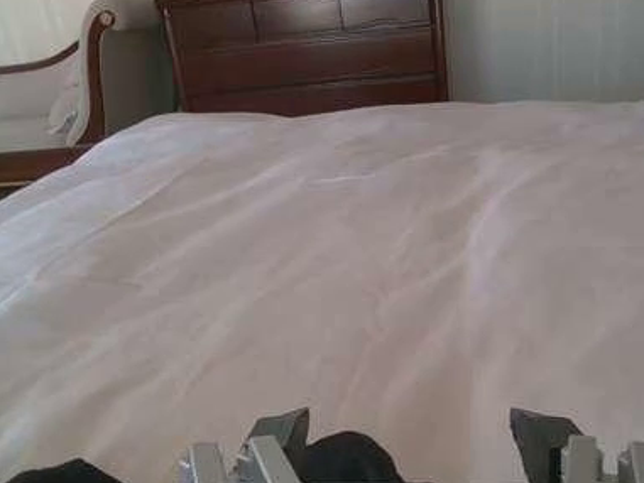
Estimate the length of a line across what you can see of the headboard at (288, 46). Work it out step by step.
Real size ≈ 112.6 cm
Edges: (173, 58), (444, 30)
Size in pixels = √((444 − 173)² + (58 − 30)²) = 272 px
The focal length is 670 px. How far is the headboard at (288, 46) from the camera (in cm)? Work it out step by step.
Depth = focal length × real size / size in pixels = 670 × 112.6 / 272 = 277.4 cm
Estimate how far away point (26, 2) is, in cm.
320.6
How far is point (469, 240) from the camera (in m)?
0.585
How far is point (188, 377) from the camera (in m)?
0.428
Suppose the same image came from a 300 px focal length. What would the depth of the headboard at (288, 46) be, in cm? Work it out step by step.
Depth = focal length × real size / size in pixels = 300 × 112.6 / 272 = 124.2 cm
